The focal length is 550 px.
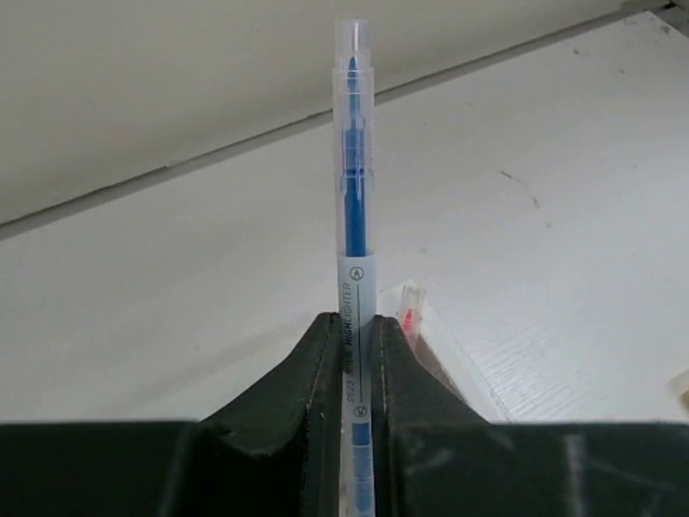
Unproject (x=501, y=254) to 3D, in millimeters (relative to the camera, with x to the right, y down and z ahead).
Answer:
(107, -2, 368)

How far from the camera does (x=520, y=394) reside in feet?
1.022

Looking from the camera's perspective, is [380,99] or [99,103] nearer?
[99,103]

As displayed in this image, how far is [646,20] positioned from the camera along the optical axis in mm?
520

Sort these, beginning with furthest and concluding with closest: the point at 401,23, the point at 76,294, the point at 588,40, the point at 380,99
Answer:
the point at 588,40, the point at 380,99, the point at 401,23, the point at 76,294

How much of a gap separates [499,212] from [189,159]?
248 millimetres

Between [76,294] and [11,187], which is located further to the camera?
[11,187]

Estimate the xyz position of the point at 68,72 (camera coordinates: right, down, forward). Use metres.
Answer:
(-0.174, -0.118, 0.360)

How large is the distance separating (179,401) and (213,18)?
24.7 centimetres

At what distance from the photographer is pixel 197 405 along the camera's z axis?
0.319 m

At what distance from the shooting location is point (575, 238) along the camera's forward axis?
0.374 m

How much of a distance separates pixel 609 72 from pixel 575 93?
1.86 inches

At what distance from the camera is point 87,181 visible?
427 millimetres

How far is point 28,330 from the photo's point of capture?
35.3cm

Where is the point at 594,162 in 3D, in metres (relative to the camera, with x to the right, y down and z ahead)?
(0.194, -0.075, 0.414)

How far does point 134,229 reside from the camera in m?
0.397

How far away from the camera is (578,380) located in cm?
31.4

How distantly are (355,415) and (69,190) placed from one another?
367 mm

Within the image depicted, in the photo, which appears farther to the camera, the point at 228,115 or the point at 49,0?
the point at 228,115

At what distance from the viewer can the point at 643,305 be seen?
0.340m

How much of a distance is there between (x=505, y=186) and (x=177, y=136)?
25.2 centimetres

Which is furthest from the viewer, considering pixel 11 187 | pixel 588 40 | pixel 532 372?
pixel 588 40

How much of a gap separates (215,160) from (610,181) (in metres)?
0.302
